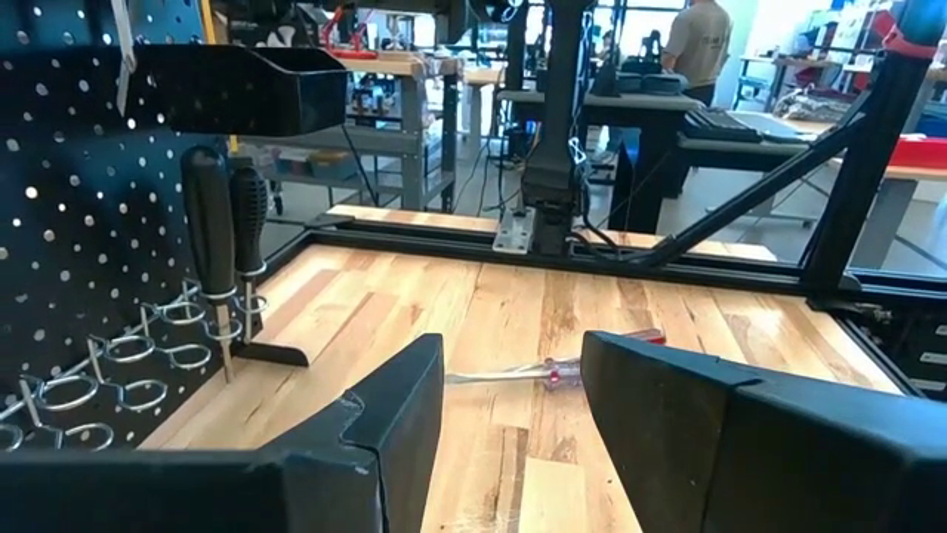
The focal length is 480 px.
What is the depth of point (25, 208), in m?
0.25
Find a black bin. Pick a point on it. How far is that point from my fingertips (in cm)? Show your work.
Where the fingertips would meet: pixel (521, 355), depth ≈ 11.0 cm
Black bin: pixel (238, 80), depth ≈ 29.3 cm
Forward = object depth - fingertip depth = 29.3 - 11.0 = 18.3 cm
Right of the fingertips ≈ -15.7 cm
Down from the fingertips ≈ -13.6 cm
Distance = √(forward² + right² + down²) = √(18.3² + (-15.7)² + (-13.6)²) = 27.7 cm
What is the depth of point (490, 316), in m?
0.57
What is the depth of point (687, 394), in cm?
6.9
